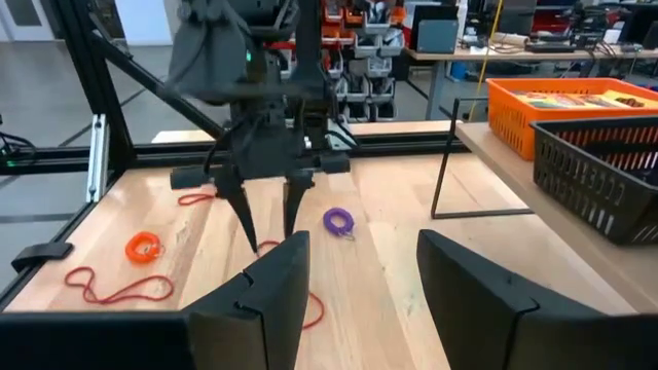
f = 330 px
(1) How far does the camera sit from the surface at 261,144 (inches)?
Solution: roughly 11.3 inches
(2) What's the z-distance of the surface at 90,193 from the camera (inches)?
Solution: roughly 21.1 inches
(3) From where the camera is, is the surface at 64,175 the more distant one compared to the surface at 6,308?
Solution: yes
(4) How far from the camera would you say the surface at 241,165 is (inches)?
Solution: roughly 11.4 inches
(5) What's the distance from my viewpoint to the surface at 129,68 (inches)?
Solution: roughly 21.2 inches
